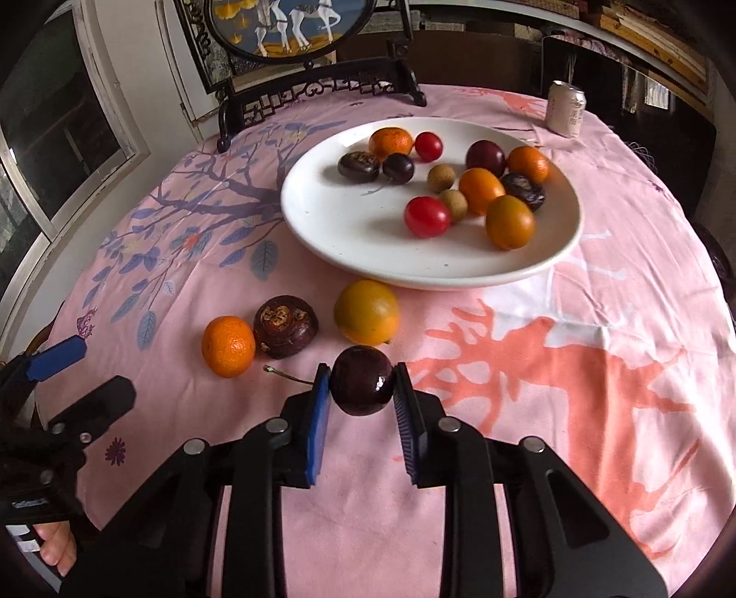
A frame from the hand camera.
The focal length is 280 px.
(1) If the photo were flipped vertically, which side would the small orange at 228,343 be on, right or left?
1) left
2) right
Solution: 1
(2) Moving the small orange at 228,343 the greatest distance sideways to touch a side border, which border, left or right, would it touch?
1) left
2) right
Solution: 2
